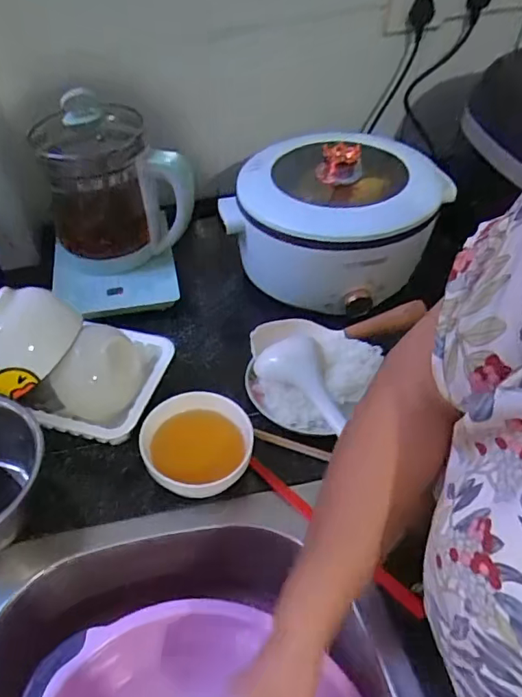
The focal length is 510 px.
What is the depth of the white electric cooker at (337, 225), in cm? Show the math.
Edges: (218, 200), (454, 200)
True size ≈ 31.7 cm
Apparent size = 454 − 218 = 236 px
Depth = focal length × true size / apparent size = 510 × 31.7 / 236 = 68.5 cm
